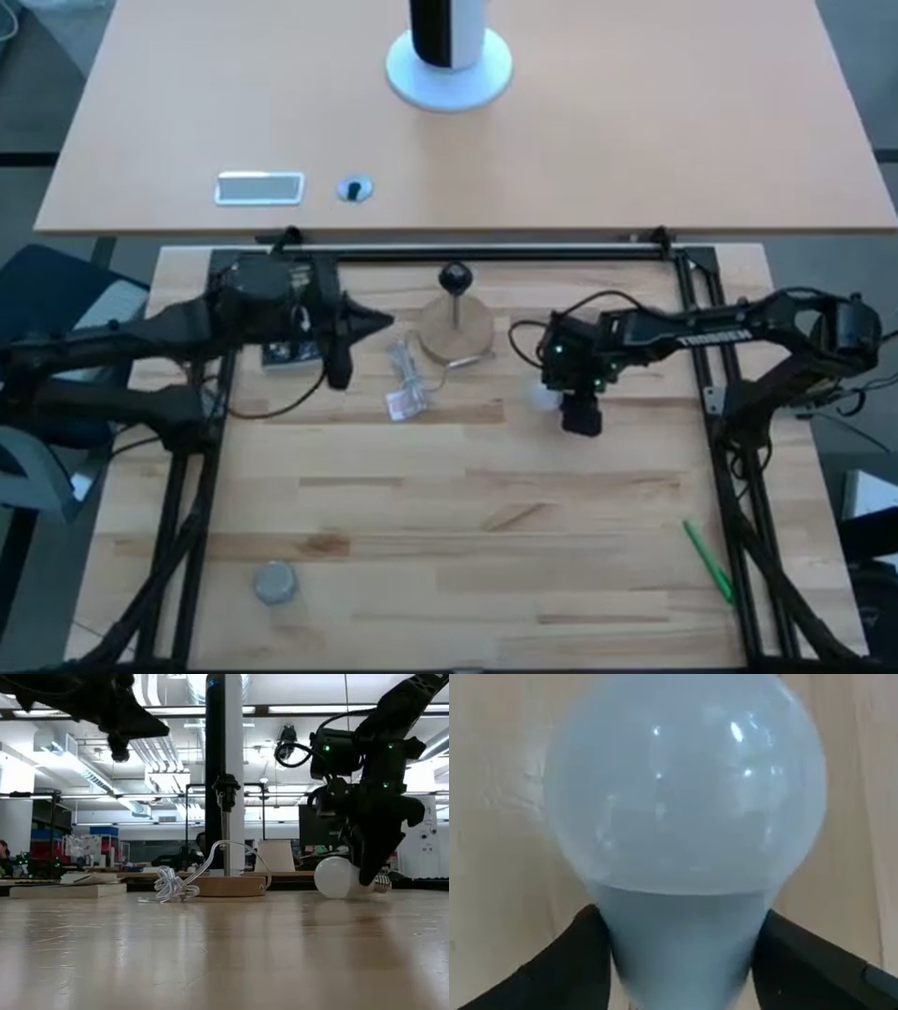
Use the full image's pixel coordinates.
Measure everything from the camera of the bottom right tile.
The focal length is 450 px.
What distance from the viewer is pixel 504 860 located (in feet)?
0.429

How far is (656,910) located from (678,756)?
31mm

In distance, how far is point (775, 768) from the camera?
0.097 meters

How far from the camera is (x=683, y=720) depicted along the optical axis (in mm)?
90

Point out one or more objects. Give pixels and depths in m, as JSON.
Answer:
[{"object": "white frosted lightbulb", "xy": [686, 775], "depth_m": 0.088}]

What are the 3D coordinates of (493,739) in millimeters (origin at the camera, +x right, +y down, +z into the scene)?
(-53, -30, 129)

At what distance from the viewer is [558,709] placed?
129 millimetres

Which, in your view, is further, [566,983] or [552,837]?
[552,837]

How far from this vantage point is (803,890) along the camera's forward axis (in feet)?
0.425

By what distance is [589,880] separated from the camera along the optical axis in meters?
0.095

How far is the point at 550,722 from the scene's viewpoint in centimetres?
12.9

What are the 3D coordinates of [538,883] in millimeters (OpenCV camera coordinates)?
(-40, 12, 131)

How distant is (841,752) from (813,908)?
45mm

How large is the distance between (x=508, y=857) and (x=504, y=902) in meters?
0.014

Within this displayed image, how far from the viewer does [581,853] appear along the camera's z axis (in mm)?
96

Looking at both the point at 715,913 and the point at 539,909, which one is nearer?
the point at 715,913

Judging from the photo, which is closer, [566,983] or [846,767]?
[566,983]

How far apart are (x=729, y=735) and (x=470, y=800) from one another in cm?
8.2
